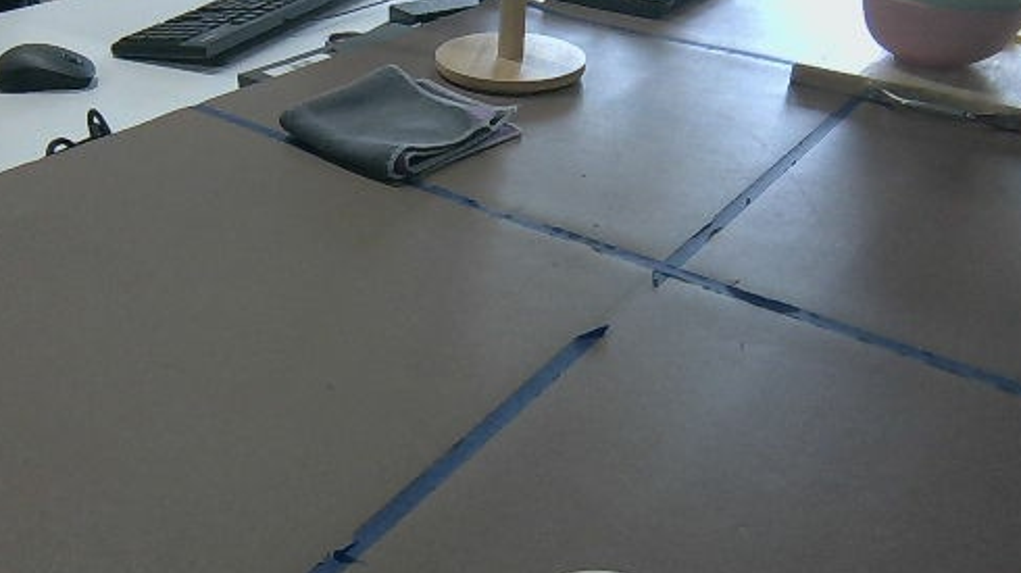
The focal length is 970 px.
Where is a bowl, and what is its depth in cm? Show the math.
Position in the image: (924, 34)
Edges: (940, 67), (946, 6)
Size in pixels = sqrt((946 - 940)^2 + (67 - 6)^2) = 61 px
True size: about 5.0 cm
Distance from the camera = focal length * true size / size in pixels = 970 * 5.0 / 61 = 79.5 cm
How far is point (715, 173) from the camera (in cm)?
64.2
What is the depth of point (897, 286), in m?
0.521
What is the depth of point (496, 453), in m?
0.400
